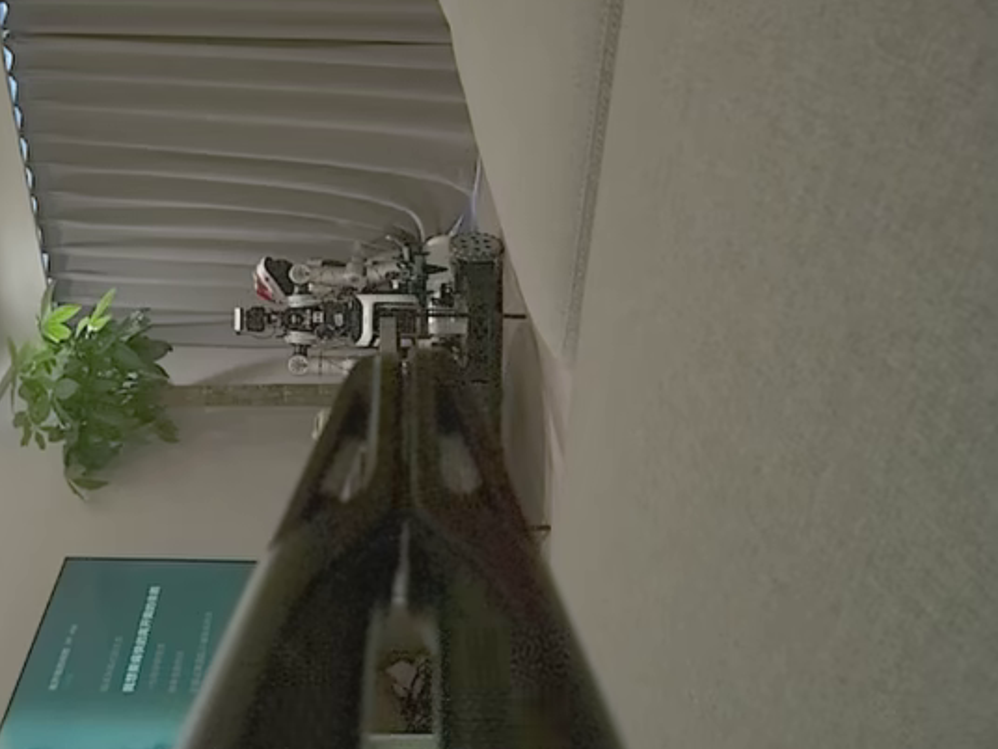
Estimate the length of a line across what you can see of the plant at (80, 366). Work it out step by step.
Actual size ≈ 73.9 cm
Opposite edges: (43, 308), (131, 447)
Apparent size = sqrt((131 - 43)^2 + (447 - 308)^2) = 165 px
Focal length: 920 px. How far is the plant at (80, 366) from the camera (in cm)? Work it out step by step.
Distance from the camera = focal length * actual size / apparent size = 920 * 73.9 / 165 = 412.0 cm
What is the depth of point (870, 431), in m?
0.22
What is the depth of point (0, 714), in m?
2.95
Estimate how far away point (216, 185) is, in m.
4.38
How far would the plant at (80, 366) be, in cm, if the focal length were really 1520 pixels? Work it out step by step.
Distance from the camera = focal length * actual size / apparent size = 1520 * 73.9 / 165 = 680.8 cm
